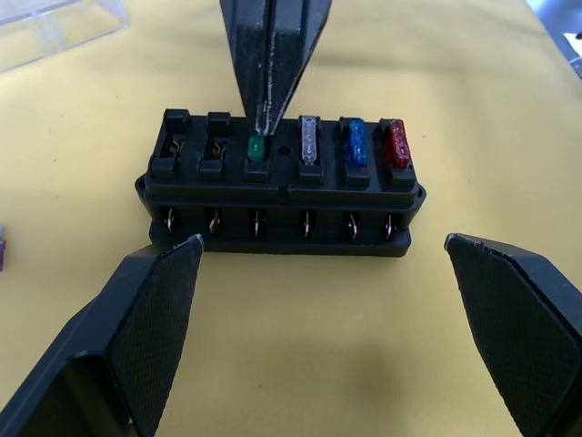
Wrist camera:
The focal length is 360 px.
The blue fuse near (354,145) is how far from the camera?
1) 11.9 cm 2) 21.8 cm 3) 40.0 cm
1
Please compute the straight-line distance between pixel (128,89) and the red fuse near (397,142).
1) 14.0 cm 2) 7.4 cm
1
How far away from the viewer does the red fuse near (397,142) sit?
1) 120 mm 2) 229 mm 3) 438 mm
1
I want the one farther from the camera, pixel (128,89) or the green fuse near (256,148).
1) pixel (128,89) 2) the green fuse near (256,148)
1
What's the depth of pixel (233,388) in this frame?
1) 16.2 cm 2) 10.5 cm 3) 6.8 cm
2
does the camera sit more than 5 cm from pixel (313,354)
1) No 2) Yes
2
